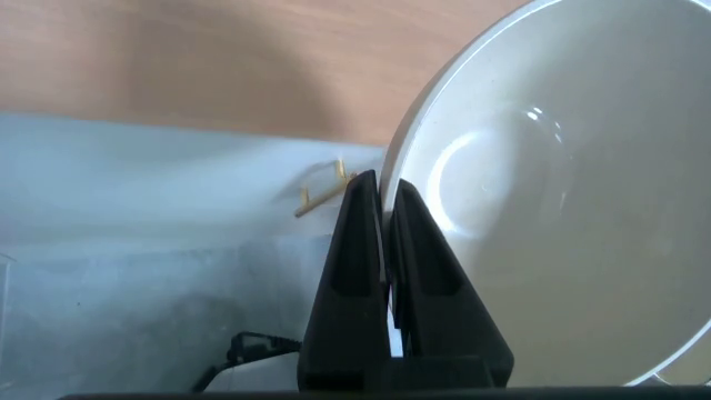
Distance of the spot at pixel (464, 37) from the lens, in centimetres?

The spot at pixel (464, 37) sits about 34.6 cm away.

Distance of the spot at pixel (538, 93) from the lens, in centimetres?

The spot at pixel (538, 93) sits about 14.7 cm away.

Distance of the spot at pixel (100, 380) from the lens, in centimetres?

The spot at pixel (100, 380) sits about 74.7 cm away.

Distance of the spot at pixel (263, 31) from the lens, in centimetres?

The spot at pixel (263, 31) sits about 21.6 cm away.

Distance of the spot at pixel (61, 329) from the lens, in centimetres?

The spot at pixel (61, 329) sits about 72.7 cm away.

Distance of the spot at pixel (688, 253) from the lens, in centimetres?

The spot at pixel (688, 253) sits about 14.8 cm away.

